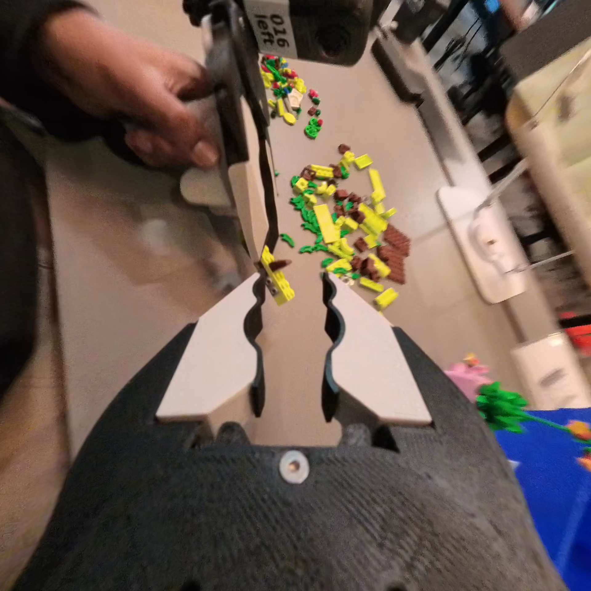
please estimate depth for pixel column 506, row 238
Measure in centimeters. Reply in plain English.

It's 51.0 centimeters away.

When you look at this picture and think about how far things are from the camera, which would you say is nearer, pixel column 509, row 141 or the plate located at column 277, row 281? Reply in plain English.

The plate located at column 277, row 281 is the nearer one.

What's the depth to pixel column 215, row 294? Measure in centimeters. Reply in plain English.

Depth: 21.1 centimeters.

does pixel column 380, row 187 sit closer to the lens than pixel column 100, row 311 does
(yes/no)

no

What depth does the camera see pixel column 99, row 33 at? Measure in centimeters. Reply in plain English.

Maybe 14.7 centimeters.

For this image, determine the depth of pixel column 193, row 276. Measure in centimeters. Reply in plain English.

20.7 centimeters.

Estimate the true distance between the plate located at column 277, row 281 and pixel column 380, row 187. Measure in centimeters. Reply in plain English.

roughly 26.4 centimeters

